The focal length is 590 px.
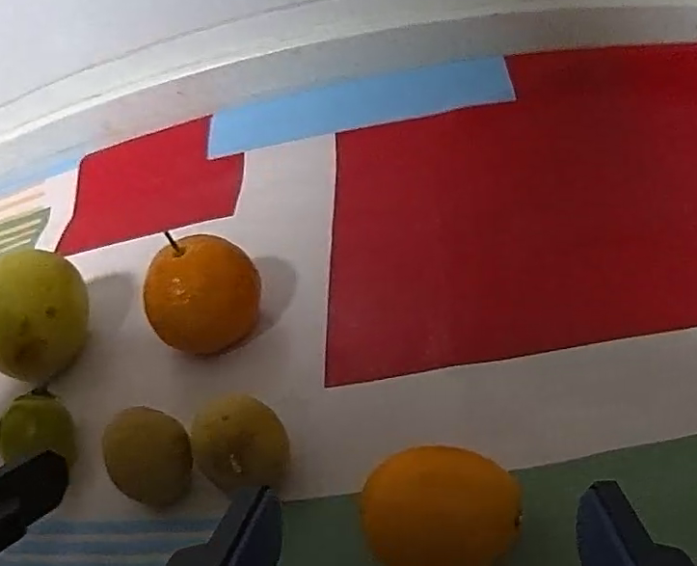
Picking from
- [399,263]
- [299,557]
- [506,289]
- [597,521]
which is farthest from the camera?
[399,263]

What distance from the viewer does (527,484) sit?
0.140 m

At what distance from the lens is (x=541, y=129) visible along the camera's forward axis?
251 mm

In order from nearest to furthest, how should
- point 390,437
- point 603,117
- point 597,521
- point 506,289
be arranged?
point 597,521
point 390,437
point 506,289
point 603,117

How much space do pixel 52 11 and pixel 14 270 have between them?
192 mm

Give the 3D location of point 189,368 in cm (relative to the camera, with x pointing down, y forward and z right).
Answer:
(2.9, 19.9, -5.5)

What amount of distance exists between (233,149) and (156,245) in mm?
67

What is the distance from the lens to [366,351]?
18.7 centimetres

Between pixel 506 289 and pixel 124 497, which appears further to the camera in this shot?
pixel 506 289

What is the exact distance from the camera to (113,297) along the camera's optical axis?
9.53 inches

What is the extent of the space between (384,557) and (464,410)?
2.11 inches

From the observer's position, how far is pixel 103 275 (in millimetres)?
257

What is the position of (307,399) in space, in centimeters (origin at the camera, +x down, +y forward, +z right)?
(3.5, 17.8, -1.3)

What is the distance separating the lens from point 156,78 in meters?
0.318

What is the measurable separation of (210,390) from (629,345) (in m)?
0.133

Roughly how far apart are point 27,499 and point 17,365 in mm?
70

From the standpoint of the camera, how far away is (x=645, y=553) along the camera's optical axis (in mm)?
77

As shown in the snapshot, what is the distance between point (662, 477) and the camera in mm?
130

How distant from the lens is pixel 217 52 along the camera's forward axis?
0.312m

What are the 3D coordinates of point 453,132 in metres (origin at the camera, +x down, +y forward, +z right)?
(-0.070, 0.264, 0.047)

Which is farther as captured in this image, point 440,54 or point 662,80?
point 440,54

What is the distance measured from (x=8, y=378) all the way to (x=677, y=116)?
1.050ft

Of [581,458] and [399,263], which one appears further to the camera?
[399,263]
